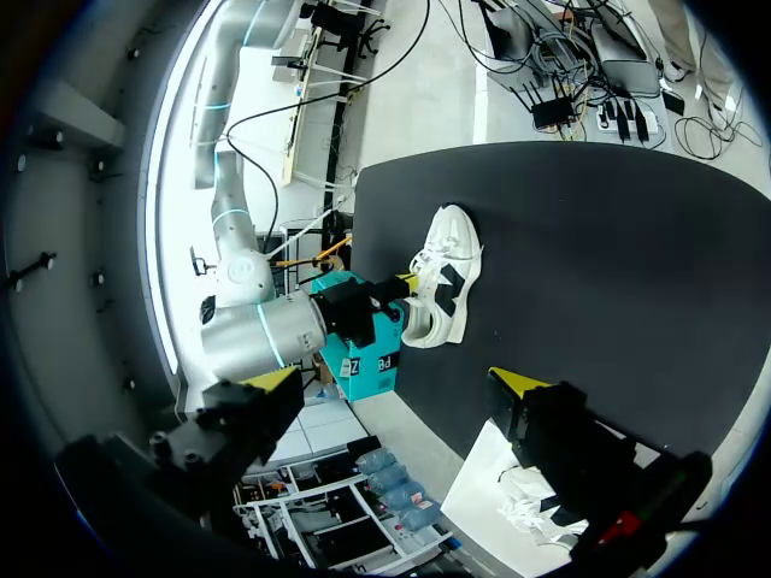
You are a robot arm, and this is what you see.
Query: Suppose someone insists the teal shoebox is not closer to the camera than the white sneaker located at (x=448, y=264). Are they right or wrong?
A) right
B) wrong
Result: A
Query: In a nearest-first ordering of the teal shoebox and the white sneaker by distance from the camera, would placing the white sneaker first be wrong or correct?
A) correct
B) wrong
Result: A
